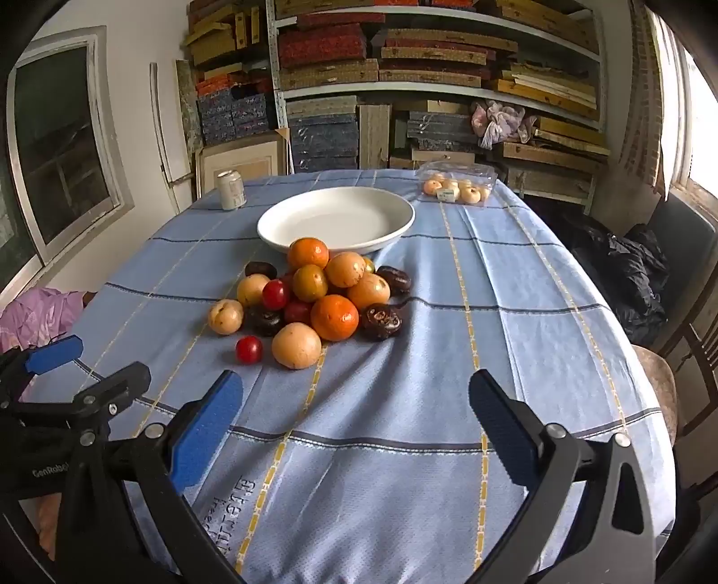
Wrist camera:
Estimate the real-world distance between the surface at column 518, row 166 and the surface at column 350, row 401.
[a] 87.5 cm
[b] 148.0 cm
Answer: b
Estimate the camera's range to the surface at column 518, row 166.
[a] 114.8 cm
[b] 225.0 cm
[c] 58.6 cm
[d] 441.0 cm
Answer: a
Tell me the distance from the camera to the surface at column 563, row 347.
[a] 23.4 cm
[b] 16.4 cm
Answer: a
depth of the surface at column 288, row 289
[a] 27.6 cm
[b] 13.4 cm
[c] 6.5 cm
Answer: a
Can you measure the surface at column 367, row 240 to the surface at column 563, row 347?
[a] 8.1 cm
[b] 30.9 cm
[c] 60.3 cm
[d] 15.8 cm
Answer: b
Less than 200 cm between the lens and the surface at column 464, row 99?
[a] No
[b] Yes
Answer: b
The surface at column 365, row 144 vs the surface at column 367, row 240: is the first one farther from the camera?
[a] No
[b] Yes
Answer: b
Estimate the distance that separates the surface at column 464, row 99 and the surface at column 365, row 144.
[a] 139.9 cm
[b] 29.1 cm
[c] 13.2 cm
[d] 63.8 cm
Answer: d
